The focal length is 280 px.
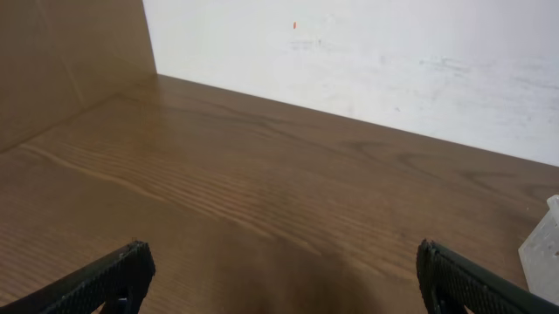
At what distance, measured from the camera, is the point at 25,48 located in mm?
441

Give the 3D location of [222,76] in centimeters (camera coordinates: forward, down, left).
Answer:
(66.5, -19.2, 13.9)

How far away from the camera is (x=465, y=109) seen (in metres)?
0.520

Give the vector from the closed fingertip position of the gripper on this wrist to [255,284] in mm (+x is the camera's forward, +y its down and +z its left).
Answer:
(213, 105, 28)

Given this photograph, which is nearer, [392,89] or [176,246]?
[176,246]

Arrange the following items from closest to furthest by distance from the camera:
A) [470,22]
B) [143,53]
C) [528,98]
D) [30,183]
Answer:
1. [30,183]
2. [470,22]
3. [528,98]
4. [143,53]

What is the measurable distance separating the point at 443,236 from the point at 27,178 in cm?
59.0

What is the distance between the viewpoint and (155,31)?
661 mm

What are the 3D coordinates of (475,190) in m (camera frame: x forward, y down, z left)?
(0.454, 0.053, -0.313)

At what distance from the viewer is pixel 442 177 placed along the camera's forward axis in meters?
0.474

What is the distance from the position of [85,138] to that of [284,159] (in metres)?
0.349

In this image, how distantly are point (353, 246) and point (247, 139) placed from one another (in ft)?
0.876

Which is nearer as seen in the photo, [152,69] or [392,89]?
[392,89]

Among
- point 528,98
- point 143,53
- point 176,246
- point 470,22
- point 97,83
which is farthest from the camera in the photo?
point 143,53

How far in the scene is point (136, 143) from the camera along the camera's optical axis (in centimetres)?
49.0

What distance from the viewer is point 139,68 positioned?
669 mm

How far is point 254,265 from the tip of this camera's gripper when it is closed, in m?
0.249

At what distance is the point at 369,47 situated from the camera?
1.699 feet

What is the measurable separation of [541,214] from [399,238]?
0.803 feet

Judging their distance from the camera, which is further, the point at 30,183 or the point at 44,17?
the point at 44,17

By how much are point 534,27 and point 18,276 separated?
29.22 inches

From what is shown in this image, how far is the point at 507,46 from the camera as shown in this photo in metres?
0.447

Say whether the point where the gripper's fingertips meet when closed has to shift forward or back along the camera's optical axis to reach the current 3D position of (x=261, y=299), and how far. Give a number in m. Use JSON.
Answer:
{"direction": "forward", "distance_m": 0.200}

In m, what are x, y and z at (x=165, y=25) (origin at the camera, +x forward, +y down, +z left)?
(0.642, -0.302, 0.265)

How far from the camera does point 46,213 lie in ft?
1.185

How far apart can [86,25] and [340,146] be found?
522mm

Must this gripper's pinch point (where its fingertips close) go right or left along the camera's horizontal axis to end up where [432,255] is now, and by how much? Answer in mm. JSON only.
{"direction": "right", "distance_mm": 47}
